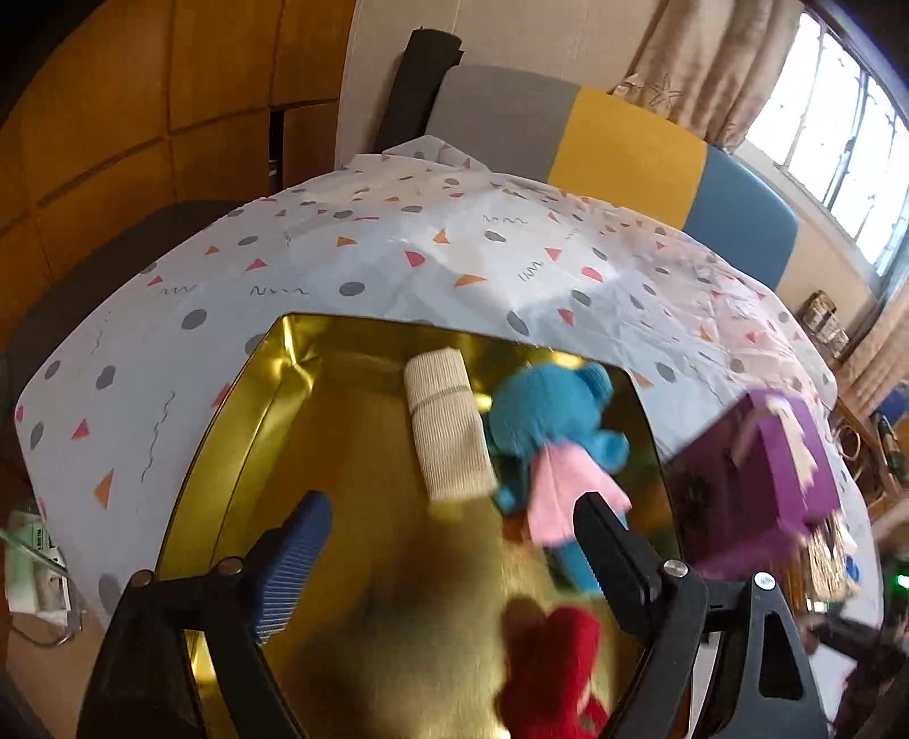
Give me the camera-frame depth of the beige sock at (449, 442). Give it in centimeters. 21 cm
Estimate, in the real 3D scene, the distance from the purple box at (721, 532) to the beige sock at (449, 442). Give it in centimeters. 18 cm
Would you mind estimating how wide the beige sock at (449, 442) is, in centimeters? 4 cm
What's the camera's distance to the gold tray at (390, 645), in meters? 0.15 m
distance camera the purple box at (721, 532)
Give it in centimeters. 15 cm
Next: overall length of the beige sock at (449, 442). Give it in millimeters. 102 mm
